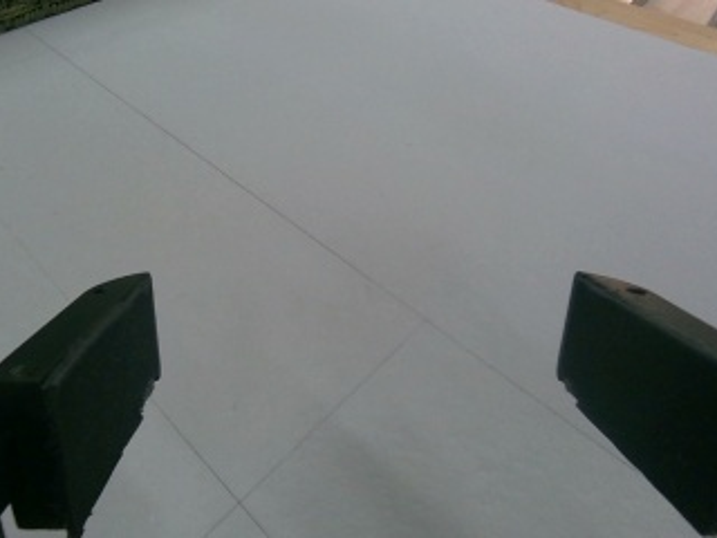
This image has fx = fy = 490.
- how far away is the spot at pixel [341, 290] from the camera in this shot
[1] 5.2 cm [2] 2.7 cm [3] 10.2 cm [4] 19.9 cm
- 4
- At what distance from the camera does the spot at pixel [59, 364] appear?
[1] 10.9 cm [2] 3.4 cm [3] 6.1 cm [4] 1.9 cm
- 3
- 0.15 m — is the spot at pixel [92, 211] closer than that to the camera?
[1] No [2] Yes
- 1
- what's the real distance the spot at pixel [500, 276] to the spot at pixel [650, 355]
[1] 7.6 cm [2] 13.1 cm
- 2
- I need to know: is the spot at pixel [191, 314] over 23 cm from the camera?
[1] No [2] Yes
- 1
